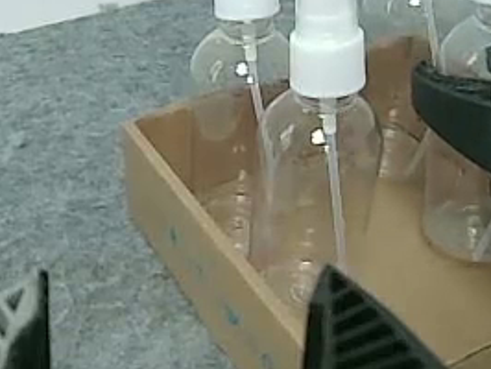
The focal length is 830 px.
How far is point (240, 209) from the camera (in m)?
0.328
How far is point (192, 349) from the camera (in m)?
0.282
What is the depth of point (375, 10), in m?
0.330
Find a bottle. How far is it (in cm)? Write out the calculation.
Position in the image: (322, 137)
Edge pixels: (265, 124), (379, 134)
Size in pixels = √((379 - 265)² + (134 - 124)²) = 114 px
True size ≈ 3.5 cm
Depth = focal length × true size / size in pixels = 830 × 3.5 / 114 = 25.5 cm
